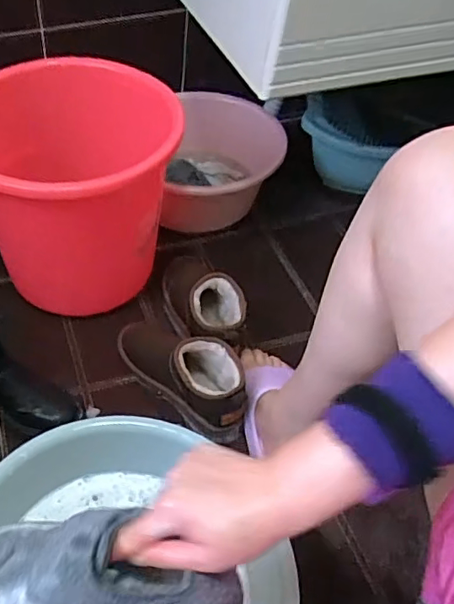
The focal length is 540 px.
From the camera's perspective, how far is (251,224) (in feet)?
3.825

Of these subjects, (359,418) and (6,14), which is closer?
(359,418)

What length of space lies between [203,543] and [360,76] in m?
0.751

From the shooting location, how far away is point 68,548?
36.3 cm

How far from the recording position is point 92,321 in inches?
39.18

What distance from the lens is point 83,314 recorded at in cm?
98.1

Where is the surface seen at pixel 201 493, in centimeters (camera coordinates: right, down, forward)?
(-1.9, 13.3, 35.7)

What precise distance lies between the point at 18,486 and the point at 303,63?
69.9cm

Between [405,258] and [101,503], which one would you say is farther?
[101,503]

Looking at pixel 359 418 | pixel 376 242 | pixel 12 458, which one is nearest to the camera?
pixel 359 418

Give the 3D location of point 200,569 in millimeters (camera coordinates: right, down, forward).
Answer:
(-19, 187, 356)

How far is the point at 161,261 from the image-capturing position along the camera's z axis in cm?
100.7

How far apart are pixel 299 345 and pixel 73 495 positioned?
1.566 feet

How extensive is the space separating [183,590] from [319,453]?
0.433 feet

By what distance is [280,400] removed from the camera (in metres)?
0.819

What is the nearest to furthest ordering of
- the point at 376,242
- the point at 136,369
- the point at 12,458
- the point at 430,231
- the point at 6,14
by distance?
1. the point at 430,231
2. the point at 376,242
3. the point at 12,458
4. the point at 136,369
5. the point at 6,14

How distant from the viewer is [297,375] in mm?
782

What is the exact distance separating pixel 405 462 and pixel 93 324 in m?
0.742

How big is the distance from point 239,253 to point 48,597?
0.839 meters

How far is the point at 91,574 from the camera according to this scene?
345 mm

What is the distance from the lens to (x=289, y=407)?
0.812 m

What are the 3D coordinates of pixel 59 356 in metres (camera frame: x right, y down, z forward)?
(-0.293, 0.098, 0.895)
